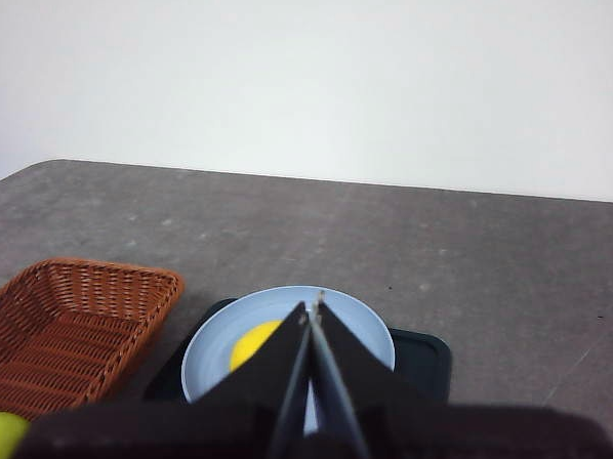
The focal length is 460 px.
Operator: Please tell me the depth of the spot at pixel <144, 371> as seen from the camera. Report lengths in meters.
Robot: 0.466 m
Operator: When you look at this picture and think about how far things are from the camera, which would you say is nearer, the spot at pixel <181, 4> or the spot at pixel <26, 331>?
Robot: the spot at pixel <26, 331>
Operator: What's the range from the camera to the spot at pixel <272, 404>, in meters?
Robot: 0.078 m
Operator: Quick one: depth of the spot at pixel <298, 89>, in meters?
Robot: 0.773 m
